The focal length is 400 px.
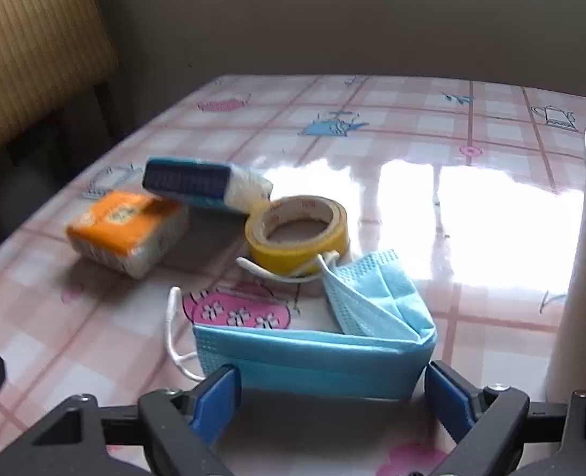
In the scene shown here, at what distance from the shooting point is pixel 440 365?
4.66 inches

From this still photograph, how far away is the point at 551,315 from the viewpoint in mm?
158

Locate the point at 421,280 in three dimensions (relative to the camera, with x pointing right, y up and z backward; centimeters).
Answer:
(6.5, -2.1, -19.3)

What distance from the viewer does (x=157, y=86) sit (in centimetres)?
114.0

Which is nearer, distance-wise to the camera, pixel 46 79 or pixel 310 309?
pixel 310 309

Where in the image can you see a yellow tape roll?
(298, 232)

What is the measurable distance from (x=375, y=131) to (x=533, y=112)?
6.94 inches

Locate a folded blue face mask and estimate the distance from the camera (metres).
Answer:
[331, 343], 0.122 metres

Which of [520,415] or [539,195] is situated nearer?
[520,415]

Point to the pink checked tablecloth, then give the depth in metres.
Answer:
(438, 122), 0.339 metres

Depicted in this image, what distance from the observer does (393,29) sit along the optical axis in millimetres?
883

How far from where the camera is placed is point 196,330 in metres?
0.130

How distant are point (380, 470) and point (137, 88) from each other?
1.297m

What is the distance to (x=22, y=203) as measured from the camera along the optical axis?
1087 millimetres

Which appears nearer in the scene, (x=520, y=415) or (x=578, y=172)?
(x=520, y=415)

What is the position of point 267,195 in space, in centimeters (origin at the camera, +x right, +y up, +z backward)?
(-1.6, 2.7, -25.1)

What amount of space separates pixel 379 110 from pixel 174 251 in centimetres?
24.5

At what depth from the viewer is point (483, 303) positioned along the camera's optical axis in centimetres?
17.4

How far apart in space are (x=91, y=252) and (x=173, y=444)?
206 millimetres

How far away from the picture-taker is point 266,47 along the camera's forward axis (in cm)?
99.9
